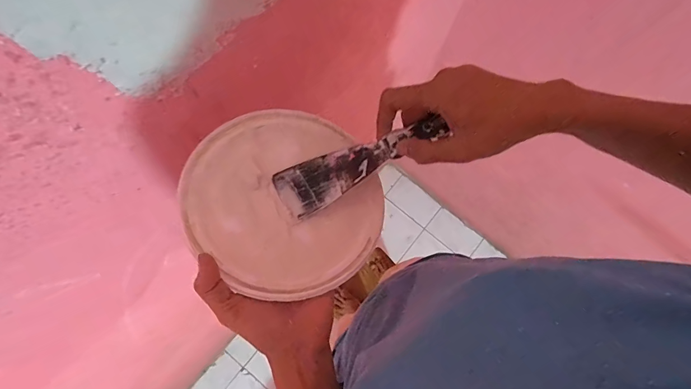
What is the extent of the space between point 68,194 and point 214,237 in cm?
13.1

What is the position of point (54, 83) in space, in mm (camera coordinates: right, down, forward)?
(-183, -70, 229)

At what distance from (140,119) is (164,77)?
0.043 meters

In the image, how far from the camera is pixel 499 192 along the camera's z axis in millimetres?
1808

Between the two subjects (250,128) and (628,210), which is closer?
(250,128)

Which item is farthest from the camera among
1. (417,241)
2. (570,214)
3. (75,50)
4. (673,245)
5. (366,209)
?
(417,241)

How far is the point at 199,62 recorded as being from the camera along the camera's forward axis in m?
0.324

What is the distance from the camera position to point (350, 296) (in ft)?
4.465

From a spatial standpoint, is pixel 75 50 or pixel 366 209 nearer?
pixel 75 50

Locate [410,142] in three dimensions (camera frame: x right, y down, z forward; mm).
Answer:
(54, -44, 304)

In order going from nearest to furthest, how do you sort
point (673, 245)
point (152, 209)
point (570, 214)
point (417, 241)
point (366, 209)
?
point (366, 209) → point (152, 209) → point (673, 245) → point (570, 214) → point (417, 241)

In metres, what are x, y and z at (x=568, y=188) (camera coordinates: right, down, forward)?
(0.871, -0.023, 1.423)

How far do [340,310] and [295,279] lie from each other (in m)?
1.098

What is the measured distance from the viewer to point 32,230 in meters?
0.305

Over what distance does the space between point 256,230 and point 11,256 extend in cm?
20.5

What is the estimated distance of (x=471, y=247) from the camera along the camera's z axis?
7.317 ft

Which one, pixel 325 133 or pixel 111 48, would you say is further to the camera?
pixel 325 133

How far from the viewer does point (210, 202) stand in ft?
1.031

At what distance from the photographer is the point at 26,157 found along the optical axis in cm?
25.1

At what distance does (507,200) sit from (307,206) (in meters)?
1.684

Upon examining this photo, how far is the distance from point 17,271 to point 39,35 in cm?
23.6

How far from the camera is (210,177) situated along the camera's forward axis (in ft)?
1.058

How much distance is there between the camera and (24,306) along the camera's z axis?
381mm
